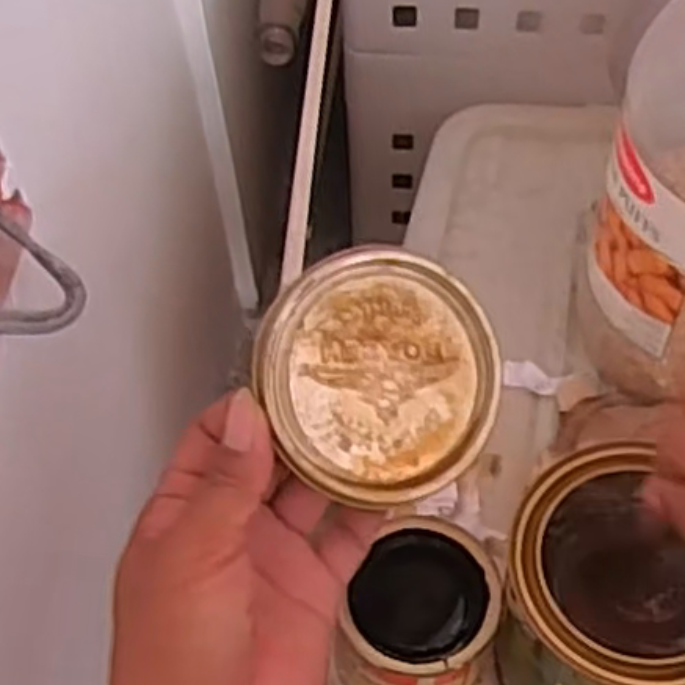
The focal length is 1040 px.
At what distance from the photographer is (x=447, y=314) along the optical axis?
39.7cm

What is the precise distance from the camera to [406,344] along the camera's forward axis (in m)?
0.392

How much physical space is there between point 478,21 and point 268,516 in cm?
42.8

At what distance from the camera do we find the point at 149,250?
68.6 cm

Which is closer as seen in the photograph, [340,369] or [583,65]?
[340,369]

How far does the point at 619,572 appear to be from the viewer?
44.8cm

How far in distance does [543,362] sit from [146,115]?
0.285 m

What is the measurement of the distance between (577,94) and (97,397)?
398 millimetres

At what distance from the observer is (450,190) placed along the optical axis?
2.275 feet

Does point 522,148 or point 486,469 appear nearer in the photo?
point 486,469

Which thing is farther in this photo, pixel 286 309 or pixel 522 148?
pixel 522 148

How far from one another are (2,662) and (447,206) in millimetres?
396

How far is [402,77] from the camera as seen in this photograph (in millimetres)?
743

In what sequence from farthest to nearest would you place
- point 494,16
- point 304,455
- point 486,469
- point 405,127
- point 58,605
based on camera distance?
point 405,127, point 494,16, point 486,469, point 58,605, point 304,455

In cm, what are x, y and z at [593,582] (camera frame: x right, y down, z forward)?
(10.9, 10.5, 44.6)

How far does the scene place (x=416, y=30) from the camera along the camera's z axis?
2.324ft

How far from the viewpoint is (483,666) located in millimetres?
511

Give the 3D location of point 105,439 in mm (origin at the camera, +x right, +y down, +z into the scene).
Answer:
(-127, 52, 560)

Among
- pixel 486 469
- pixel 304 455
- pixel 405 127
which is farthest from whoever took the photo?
pixel 405 127

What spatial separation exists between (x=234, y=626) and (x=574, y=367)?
0.336 meters

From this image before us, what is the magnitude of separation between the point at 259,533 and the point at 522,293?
326 mm

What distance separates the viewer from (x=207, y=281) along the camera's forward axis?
0.826 m

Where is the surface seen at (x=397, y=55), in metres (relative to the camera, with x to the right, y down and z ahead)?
(0.038, -0.199, 0.726)
